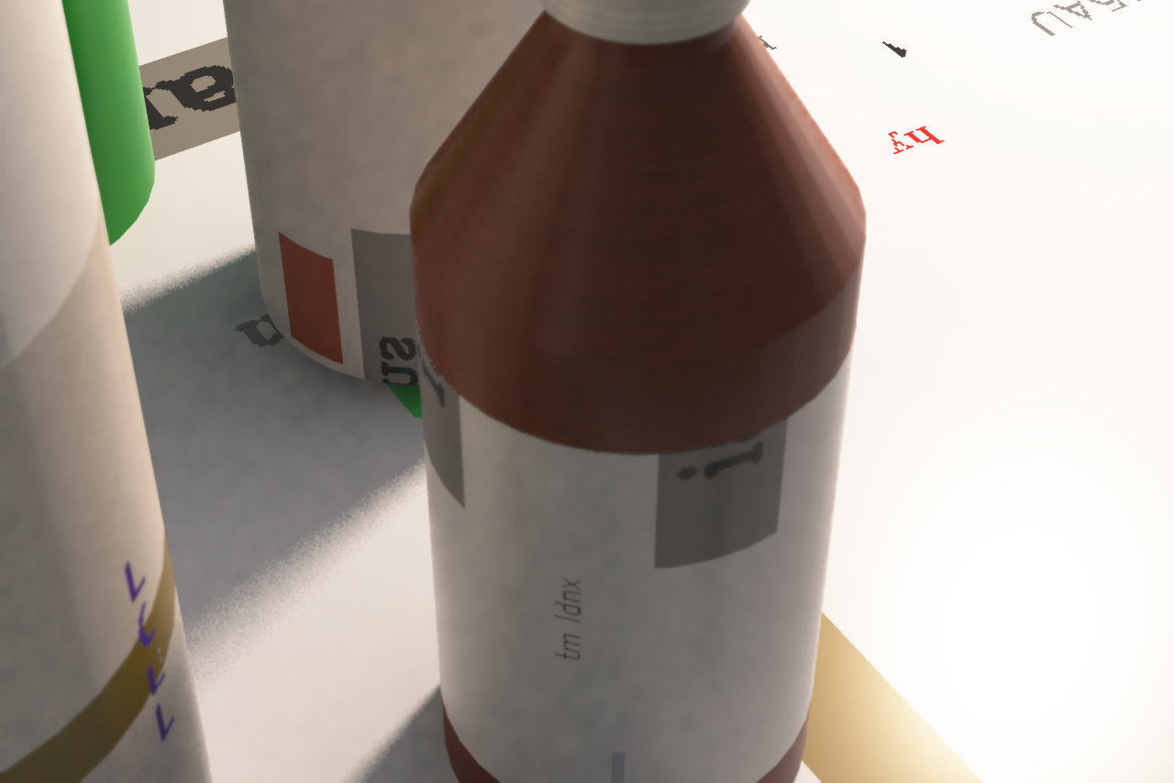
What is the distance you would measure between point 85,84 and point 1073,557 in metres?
0.235

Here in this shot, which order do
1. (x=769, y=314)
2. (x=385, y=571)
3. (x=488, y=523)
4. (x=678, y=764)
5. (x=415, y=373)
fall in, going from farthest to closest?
(x=415, y=373) > (x=385, y=571) > (x=678, y=764) > (x=488, y=523) > (x=769, y=314)

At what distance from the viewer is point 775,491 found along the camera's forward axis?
1.038 feet

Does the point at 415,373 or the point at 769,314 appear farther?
the point at 415,373

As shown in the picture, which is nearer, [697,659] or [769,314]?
[769,314]

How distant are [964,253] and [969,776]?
0.495 feet

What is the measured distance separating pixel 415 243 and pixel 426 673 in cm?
12.2

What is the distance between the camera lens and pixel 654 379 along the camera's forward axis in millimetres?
291

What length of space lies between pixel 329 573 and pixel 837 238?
0.524 ft

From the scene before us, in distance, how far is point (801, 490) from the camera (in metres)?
0.322

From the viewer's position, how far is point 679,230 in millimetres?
286

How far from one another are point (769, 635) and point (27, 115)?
6.25 inches

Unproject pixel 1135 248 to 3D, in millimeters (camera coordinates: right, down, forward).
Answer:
(129, -33, 498)

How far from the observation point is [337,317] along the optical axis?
44.6cm

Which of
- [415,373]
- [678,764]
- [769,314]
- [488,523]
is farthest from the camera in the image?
[415,373]

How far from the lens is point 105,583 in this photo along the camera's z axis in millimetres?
273

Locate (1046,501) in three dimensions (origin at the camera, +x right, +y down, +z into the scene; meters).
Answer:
(0.095, 0.023, 0.438)

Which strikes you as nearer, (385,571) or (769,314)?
(769,314)

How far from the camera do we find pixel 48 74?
233 millimetres

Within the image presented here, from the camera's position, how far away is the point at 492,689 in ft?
1.152

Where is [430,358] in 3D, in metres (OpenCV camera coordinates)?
(-0.023, -0.005, 0.315)

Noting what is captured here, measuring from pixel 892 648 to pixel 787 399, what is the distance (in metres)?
0.119

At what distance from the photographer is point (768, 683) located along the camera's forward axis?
13.77 inches
